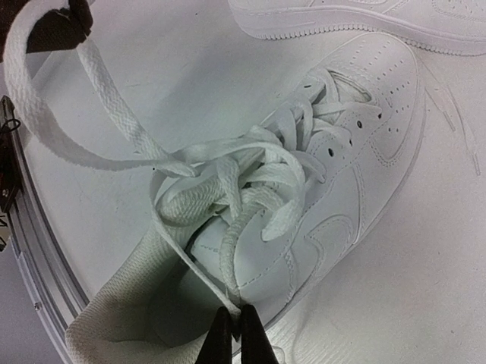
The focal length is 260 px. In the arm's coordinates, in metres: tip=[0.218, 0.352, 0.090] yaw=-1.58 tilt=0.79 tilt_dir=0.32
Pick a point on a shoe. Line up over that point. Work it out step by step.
Shoe: pixel (426, 30)
Where the gripper would land: (281, 285)
Offset right in the image: about 0.149 m
Offset up in the image: about 0.190 m
Image right, in the arm's axes = (cos(yaw), sin(yaw)) = (cos(-1.58), sin(-1.58)) = (-0.009, -1.000)
Image up, in the arm's axes = (-sin(yaw), cos(yaw)) = (1.000, -0.009)
Move = offset right * image right + offset up * image up = 0.149 * (-0.009, -1.000) + 0.190 * (1.000, -0.009) = (0.189, -0.151) m
Target = tip + move = (0.218, 0.352) + (0.189, -0.151) = (0.407, 0.201) m
Distance to move = sqrt(0.189^2 + (-0.151)^2) = 0.242 m
Lined up already (within 0.02 m)? 0.242 >= 0.02, so no
